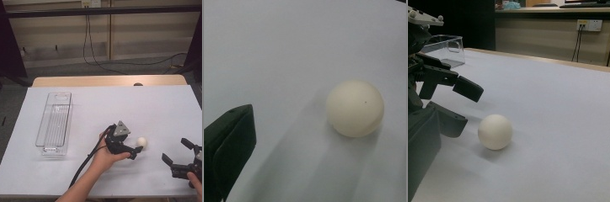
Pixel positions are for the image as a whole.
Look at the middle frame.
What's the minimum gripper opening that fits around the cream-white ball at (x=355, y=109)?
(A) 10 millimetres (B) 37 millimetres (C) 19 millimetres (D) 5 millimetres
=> (B)
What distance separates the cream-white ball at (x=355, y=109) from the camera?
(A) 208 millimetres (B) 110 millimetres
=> (B)
